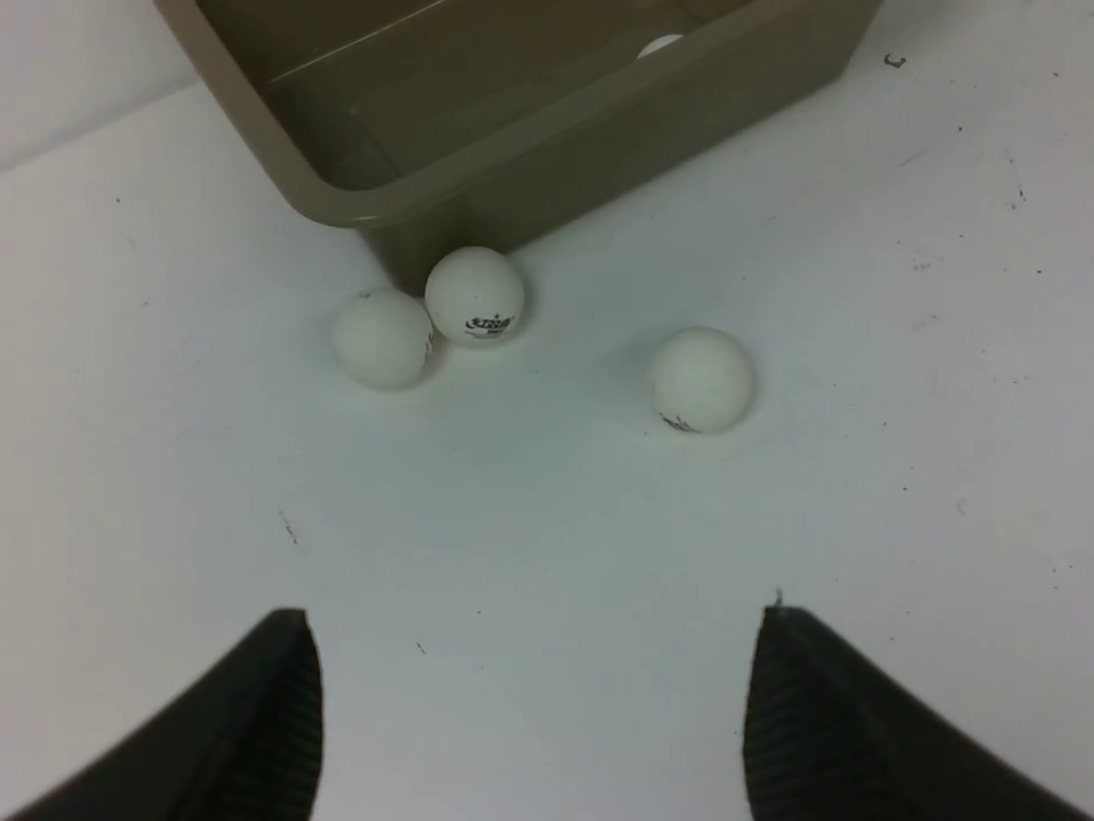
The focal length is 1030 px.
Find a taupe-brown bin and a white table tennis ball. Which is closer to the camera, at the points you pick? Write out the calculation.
Taupe-brown bin: at (451, 121), depth ≈ 49.6 cm
White table tennis ball: at (700, 363), depth ≈ 37.1 cm
Comparison: 37.1 < 49.6
Closer: white table tennis ball
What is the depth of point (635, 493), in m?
0.384
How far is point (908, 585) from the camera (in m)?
0.357
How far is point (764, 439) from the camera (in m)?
0.392
